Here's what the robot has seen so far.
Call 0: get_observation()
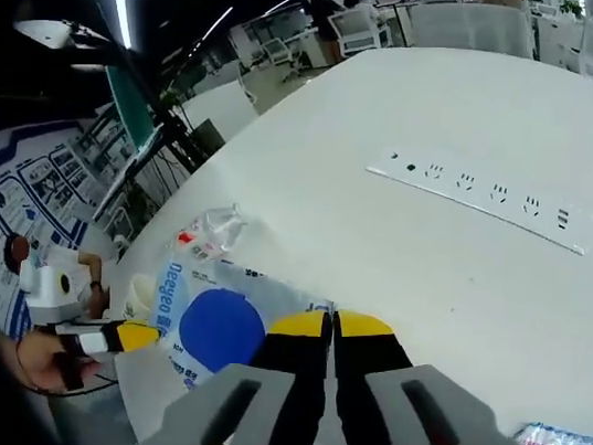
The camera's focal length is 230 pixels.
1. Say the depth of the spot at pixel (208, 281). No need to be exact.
0.2 m.
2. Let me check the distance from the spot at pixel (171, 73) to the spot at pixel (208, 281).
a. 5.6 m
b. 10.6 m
a.
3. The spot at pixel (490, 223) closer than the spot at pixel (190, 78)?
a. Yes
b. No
a.
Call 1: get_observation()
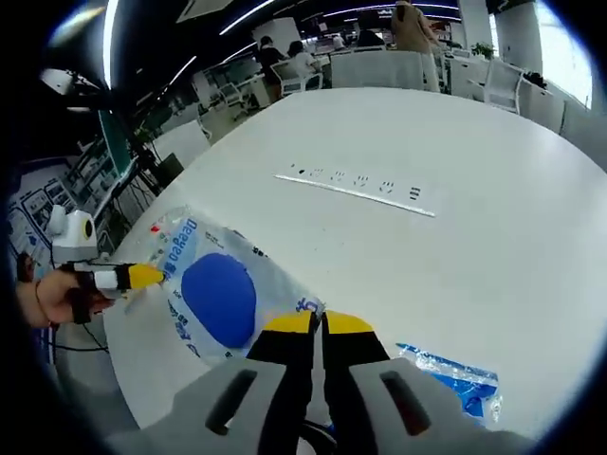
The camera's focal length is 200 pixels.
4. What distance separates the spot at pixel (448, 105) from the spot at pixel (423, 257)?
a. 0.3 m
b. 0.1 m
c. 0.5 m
c.
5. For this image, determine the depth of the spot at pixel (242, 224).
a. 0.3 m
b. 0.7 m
a.
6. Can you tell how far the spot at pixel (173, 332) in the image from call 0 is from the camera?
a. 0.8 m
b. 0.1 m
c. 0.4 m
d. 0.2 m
d.
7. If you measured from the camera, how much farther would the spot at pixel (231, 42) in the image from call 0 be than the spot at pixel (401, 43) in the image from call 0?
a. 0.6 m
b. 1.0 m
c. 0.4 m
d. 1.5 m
d.
